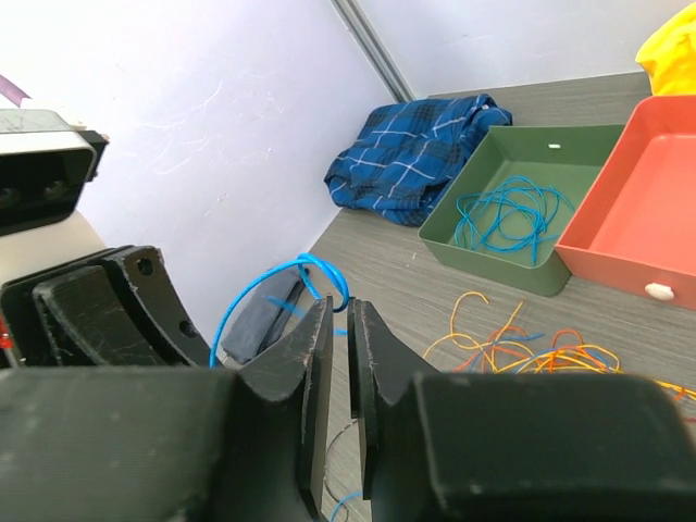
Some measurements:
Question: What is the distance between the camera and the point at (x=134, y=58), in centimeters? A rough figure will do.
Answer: 64

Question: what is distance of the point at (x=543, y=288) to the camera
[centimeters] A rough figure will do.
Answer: 45

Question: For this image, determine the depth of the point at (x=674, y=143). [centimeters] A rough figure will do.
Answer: 46

